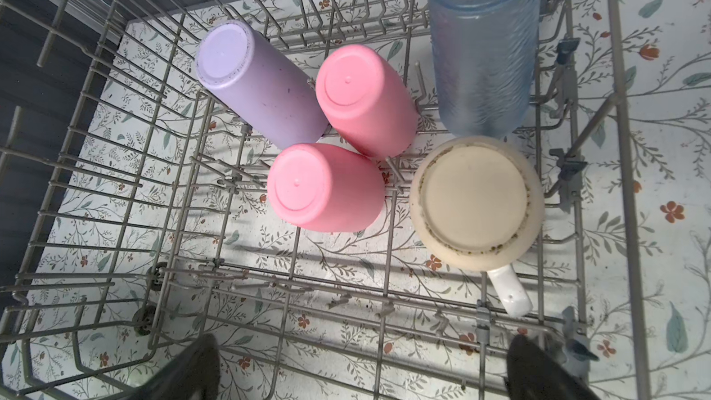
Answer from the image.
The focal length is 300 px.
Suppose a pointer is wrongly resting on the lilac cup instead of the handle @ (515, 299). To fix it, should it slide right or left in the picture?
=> right
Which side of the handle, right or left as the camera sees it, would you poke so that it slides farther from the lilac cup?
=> left
